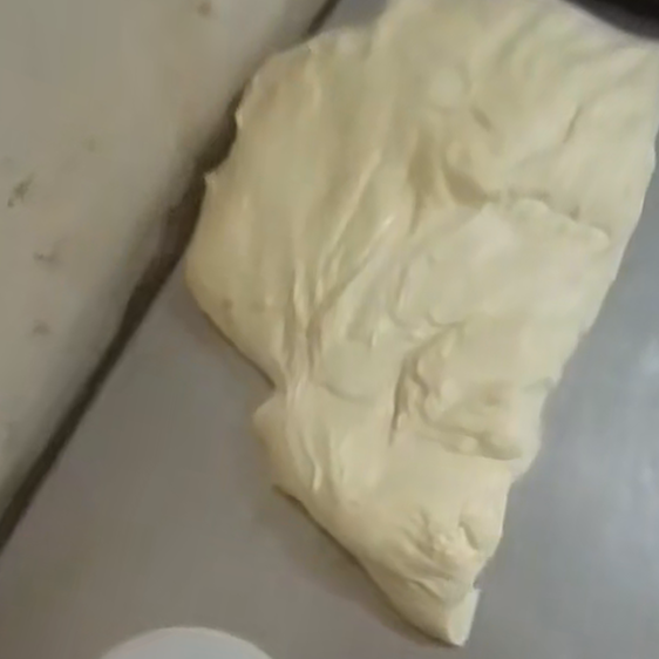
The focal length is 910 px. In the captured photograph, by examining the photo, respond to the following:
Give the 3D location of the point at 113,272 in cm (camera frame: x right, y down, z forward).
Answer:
(-15.0, -3.8, 67.5)

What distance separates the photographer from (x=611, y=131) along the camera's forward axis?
0.648 m

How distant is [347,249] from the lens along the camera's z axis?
61.8cm

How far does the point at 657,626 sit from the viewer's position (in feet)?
1.806

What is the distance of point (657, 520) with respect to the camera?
581 mm

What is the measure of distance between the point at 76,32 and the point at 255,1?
0.202 m

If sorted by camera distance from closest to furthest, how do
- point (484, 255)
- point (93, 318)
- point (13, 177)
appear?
point (13, 177), point (484, 255), point (93, 318)

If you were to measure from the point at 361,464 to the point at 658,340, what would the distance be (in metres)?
0.245

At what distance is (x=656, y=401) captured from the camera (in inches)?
24.38

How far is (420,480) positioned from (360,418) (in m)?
0.057

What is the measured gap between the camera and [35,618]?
2.037 feet

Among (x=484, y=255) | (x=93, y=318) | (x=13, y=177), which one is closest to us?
(x=13, y=177)

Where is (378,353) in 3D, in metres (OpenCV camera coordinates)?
(0.032, 0.016, 0.591)

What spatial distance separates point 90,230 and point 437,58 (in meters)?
0.266

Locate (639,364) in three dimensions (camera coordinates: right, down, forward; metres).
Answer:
(0.222, 0.024, 0.630)

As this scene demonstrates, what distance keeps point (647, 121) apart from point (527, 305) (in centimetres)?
18.7

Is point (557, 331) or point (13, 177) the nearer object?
point (13, 177)

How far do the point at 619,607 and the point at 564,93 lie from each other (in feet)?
1.182

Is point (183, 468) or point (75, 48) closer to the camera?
point (75, 48)

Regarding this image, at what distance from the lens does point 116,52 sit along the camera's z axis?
571 millimetres

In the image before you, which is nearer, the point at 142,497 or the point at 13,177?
the point at 13,177

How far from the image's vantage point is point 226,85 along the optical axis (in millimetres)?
719

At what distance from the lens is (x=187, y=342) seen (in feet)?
2.134
